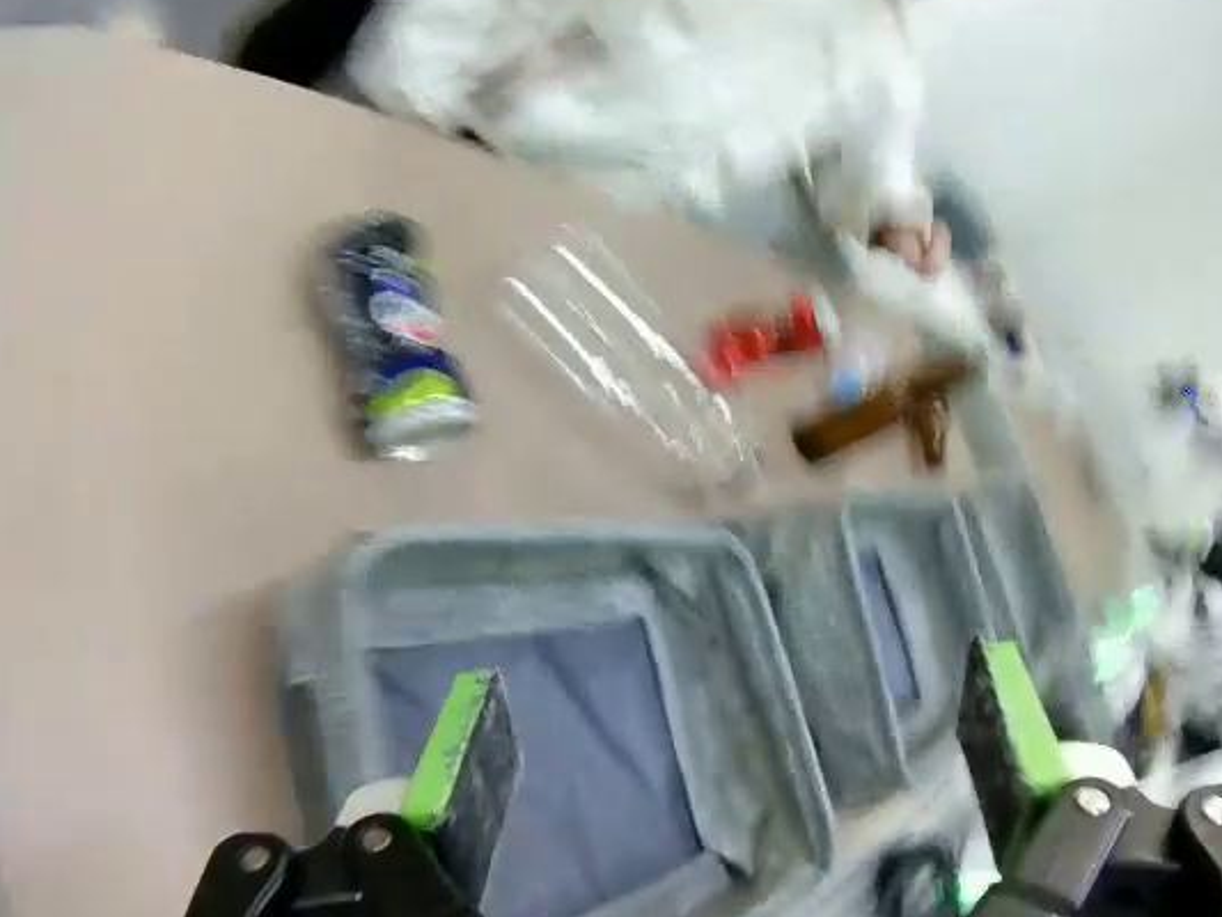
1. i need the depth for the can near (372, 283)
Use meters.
around 0.424 m
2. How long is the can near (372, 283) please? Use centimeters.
around 13.5 cm
